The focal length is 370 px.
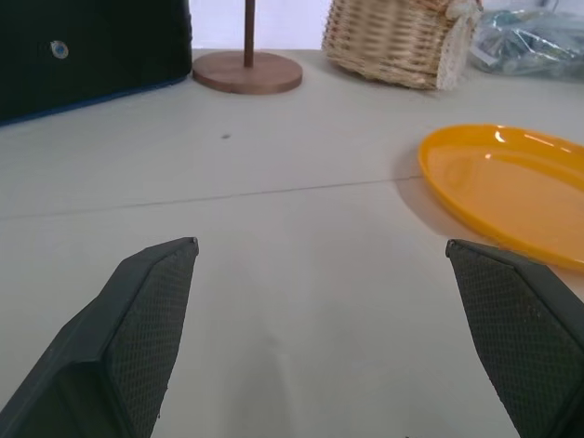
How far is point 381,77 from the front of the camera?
1.617 ft

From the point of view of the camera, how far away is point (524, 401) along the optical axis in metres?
0.07

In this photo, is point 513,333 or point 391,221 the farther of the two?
point 391,221

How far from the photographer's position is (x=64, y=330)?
63mm

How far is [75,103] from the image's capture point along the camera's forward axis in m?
0.37

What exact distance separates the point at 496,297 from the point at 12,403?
0.09 m

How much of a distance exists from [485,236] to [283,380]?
0.17 meters

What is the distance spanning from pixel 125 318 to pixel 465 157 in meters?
0.35

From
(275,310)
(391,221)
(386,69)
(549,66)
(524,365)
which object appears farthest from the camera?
(549,66)

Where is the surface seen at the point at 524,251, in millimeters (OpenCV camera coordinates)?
(147, 21, 231)

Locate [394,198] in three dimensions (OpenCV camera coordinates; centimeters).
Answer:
(8.1, -1.6, 29.1)

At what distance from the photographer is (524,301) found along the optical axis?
7.1cm

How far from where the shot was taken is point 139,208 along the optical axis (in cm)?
25.5

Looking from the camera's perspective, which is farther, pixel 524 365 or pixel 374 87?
pixel 374 87

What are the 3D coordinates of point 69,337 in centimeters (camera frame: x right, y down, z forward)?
(-3.7, 2.0, 6.0)

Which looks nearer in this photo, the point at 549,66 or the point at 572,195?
the point at 572,195

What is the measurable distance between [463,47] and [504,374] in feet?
1.61

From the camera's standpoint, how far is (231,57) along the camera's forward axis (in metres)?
0.52

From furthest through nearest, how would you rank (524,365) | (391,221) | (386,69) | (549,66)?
(549,66)
(386,69)
(391,221)
(524,365)

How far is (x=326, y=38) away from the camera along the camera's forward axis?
0.53 m

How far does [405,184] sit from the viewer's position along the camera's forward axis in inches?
12.17

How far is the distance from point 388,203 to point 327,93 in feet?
0.79
